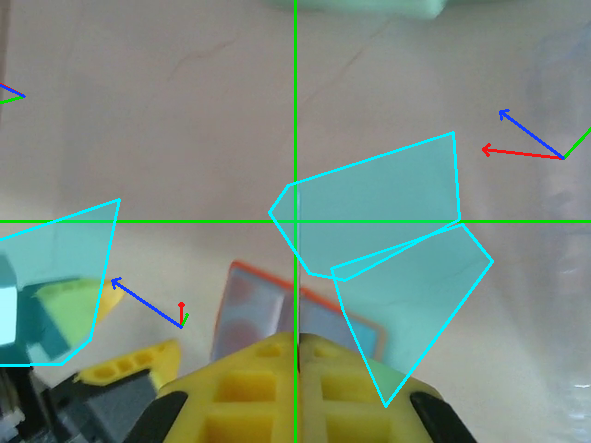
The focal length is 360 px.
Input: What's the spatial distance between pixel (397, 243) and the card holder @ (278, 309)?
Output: 0.105 meters
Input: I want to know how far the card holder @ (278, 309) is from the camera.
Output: 0.283 meters
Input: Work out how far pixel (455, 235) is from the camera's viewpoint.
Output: 0.228 meters
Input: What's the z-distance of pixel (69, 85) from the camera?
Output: 0.464 meters
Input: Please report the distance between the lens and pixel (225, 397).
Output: 0.071 meters
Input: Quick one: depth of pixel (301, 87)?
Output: 0.287 meters
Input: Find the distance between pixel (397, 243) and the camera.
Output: 0.246 meters
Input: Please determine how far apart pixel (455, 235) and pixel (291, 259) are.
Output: 0.122 meters
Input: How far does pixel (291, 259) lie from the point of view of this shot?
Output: 0.289 meters
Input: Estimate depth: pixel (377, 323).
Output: 0.252 meters
